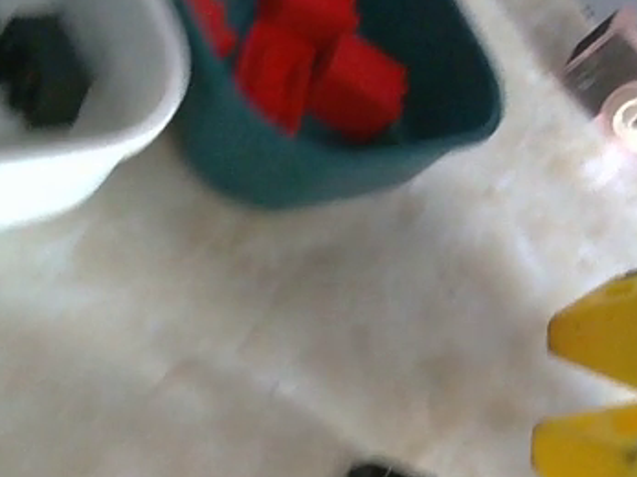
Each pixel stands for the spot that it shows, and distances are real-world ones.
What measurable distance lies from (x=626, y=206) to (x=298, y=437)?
1.060 feet

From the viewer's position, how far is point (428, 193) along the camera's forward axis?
1.302 feet

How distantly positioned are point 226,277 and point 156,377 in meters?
0.055

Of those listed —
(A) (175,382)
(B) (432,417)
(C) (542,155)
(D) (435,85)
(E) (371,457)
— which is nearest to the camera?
(A) (175,382)

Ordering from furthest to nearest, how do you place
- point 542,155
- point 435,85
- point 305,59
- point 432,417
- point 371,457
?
point 542,155, point 435,85, point 305,59, point 432,417, point 371,457

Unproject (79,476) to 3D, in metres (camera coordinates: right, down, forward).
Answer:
(-0.080, 0.080, 0.242)

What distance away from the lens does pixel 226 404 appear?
0.918 ft

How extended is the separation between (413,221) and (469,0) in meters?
0.214

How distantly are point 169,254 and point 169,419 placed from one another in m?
0.069

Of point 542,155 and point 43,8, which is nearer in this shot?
point 43,8

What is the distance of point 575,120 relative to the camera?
0.514m

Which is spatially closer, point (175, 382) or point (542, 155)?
point (175, 382)

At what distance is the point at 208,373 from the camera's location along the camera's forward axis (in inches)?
11.11

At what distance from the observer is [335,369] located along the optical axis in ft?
1.025

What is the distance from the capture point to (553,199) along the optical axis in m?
0.455

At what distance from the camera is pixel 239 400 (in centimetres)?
28.3

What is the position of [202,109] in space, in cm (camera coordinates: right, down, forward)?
(-4.4, -4.9, 28.2)

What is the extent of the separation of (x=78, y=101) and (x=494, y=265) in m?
0.230

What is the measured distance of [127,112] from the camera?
10.83 inches

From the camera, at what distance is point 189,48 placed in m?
0.272

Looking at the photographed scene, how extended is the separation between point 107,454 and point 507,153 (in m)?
0.307

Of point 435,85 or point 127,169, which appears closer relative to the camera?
point 127,169

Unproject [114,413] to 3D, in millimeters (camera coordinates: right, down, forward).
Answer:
(-72, 63, 257)
